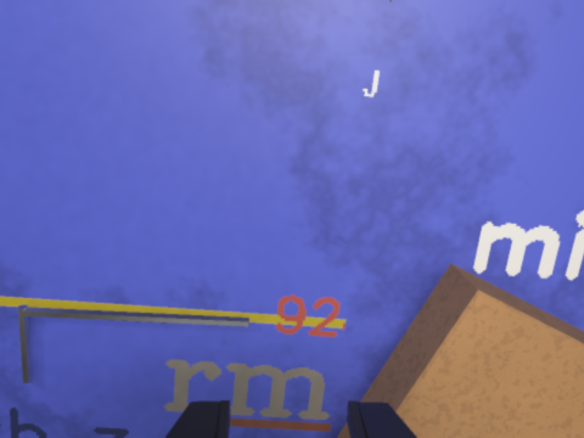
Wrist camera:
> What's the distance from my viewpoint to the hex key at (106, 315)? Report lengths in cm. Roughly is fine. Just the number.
17
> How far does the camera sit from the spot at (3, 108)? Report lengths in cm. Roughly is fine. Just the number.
15
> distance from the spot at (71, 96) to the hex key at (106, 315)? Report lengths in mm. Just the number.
67
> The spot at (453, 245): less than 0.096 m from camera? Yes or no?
no
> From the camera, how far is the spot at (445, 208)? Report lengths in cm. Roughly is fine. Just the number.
17
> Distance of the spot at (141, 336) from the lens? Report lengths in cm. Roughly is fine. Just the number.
17
